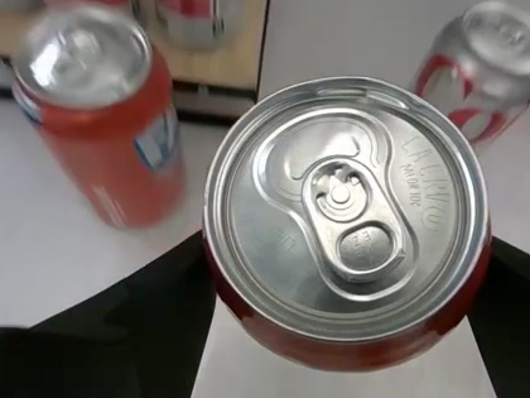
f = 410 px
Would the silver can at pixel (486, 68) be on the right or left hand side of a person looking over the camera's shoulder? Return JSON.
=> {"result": "right"}
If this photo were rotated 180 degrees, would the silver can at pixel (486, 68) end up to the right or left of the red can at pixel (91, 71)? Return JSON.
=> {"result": "left"}
